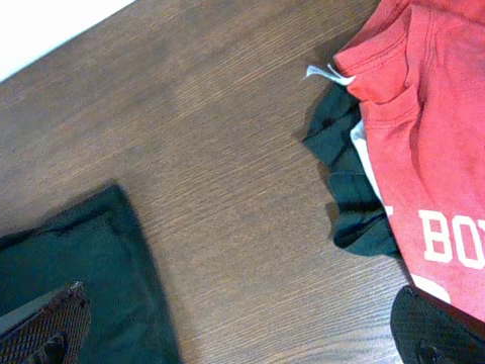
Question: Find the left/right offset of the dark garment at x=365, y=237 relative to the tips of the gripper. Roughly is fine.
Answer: Right 11 cm

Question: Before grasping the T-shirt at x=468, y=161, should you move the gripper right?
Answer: Yes

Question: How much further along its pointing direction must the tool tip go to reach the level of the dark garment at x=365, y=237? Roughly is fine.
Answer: Approx. 17 cm

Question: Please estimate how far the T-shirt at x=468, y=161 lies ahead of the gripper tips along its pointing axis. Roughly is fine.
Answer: Approx. 18 cm

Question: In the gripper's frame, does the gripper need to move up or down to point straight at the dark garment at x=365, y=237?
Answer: Down

